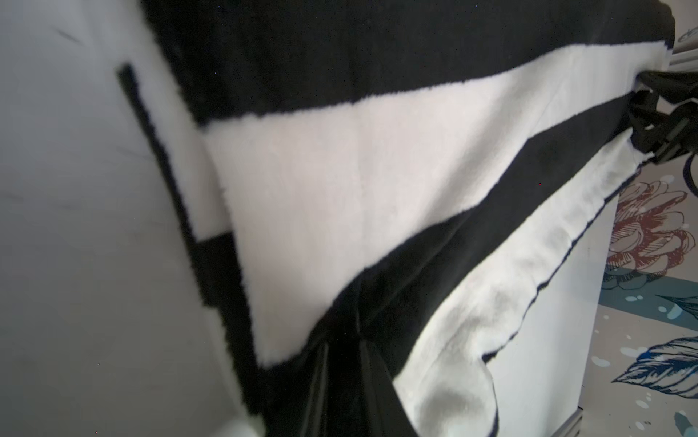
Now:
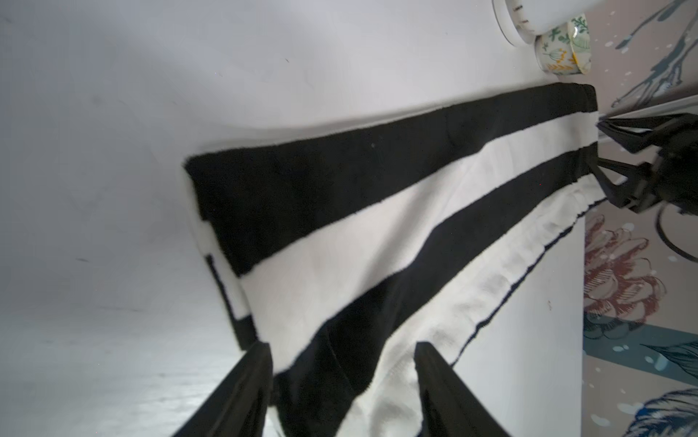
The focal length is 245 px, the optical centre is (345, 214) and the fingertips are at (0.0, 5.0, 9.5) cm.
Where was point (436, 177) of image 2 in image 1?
[535, 67]
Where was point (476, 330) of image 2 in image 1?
[536, 293]
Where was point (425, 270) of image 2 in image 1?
[497, 206]
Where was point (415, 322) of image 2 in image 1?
[477, 278]
